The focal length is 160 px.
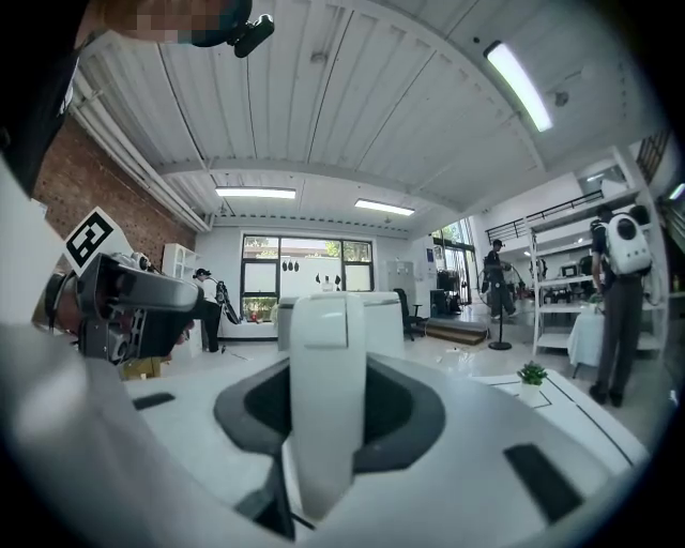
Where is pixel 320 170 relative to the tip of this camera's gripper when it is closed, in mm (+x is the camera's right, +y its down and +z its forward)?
(-196, -1521, 1966)

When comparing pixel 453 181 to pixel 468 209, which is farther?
pixel 468 209

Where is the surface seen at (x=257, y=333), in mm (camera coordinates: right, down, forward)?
(-1757, 1356, 3356)

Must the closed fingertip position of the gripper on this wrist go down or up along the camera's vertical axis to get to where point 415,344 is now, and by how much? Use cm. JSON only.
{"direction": "down", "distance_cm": 131.6}

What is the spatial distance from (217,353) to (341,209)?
3.797 meters

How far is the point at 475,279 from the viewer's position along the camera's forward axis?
4.626 meters

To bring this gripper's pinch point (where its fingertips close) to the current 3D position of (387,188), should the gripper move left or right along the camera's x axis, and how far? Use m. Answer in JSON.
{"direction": "right", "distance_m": 0.867}

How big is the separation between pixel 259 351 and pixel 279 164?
3.187m

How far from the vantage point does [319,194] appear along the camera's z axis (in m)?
2.823

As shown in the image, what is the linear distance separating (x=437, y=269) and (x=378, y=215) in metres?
2.750

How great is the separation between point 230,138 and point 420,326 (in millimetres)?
5066

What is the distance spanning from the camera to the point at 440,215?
11.167ft

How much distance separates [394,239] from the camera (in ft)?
15.081

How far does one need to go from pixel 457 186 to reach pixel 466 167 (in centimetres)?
54.8

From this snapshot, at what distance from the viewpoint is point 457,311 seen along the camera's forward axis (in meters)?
4.242

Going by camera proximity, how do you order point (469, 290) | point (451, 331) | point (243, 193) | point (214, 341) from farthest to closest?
point (469, 290) → point (451, 331) → point (214, 341) → point (243, 193)

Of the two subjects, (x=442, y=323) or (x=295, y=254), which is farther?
(x=295, y=254)

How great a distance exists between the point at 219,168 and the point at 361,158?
194.6 centimetres

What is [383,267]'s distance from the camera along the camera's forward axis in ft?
13.223

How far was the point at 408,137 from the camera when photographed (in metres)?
1.539

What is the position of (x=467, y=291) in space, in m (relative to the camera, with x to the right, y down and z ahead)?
(4.569, 0.619, 4.665)

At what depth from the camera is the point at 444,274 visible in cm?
450.6

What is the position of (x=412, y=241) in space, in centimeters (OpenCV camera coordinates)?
(236.7, -98.8, 460.0)

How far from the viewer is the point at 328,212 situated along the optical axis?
11.606 ft

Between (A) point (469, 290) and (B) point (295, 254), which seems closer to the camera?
(B) point (295, 254)

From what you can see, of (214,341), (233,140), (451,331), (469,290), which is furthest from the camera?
(469,290)

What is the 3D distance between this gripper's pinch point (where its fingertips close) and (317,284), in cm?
412.9
